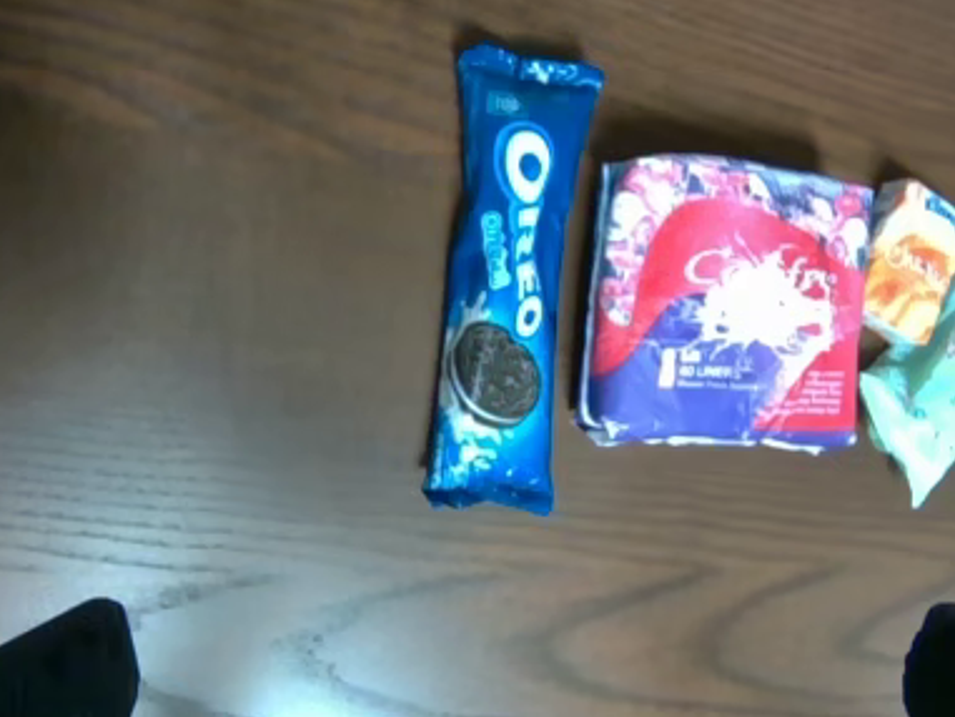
1. Give me the range from the camera to the red-and-purple packet near [735, 236]. Round it. Write numbers in words.
thirty-four centimetres
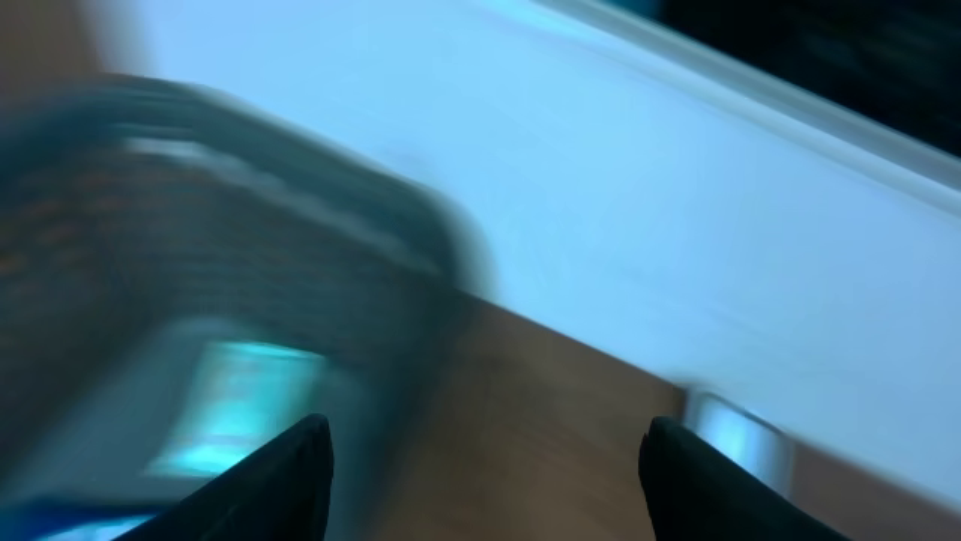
2. Give me the range from the camera to the green packet. Round it. Write numbers in words.
forty-eight centimetres
